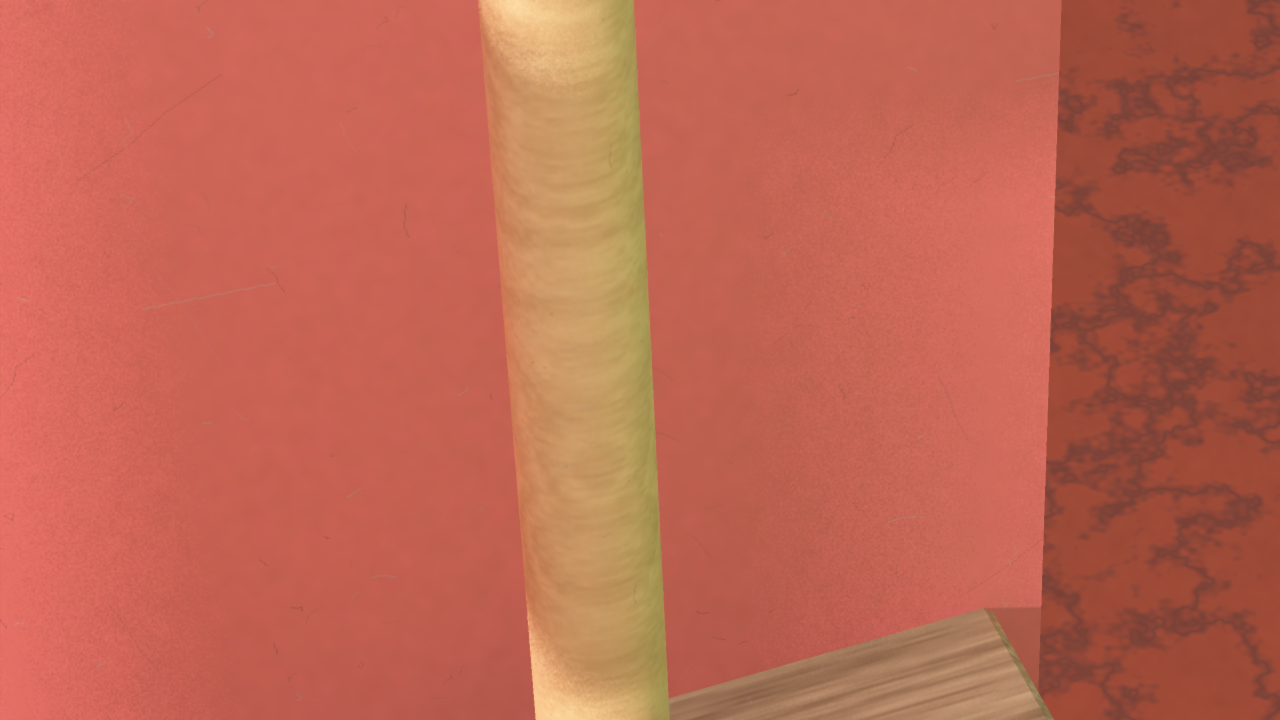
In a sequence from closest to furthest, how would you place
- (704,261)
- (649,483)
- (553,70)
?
(553,70)
(649,483)
(704,261)

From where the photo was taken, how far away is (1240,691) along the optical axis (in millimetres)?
1985

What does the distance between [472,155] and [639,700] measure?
11.8 centimetres

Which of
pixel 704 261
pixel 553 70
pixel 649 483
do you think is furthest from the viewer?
pixel 704 261

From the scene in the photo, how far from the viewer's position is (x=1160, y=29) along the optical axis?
91.10 inches

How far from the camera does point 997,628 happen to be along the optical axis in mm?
862

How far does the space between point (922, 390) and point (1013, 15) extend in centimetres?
8.4

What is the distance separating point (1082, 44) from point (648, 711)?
5.467ft

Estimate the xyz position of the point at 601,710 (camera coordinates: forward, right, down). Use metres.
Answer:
(0.665, -0.006, 0.051)

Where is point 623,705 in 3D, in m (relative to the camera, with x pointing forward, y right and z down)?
(0.666, -0.002, 0.051)

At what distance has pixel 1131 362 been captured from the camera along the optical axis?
2.14 meters

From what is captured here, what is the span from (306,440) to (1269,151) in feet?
4.98

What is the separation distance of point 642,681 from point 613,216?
9.2cm

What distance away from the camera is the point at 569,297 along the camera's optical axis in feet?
2.00

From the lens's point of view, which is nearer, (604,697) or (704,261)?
(604,697)

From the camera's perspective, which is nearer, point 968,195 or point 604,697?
point 604,697

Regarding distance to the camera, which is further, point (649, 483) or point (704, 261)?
point (704, 261)

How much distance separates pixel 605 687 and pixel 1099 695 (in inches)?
52.91

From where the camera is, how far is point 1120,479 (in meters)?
2.08

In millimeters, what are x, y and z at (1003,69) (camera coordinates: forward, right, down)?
(774, 62, -50)

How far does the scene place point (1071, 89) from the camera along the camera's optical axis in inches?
89.86

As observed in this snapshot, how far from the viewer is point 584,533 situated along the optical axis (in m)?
0.64

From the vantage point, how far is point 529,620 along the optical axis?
0.66 meters
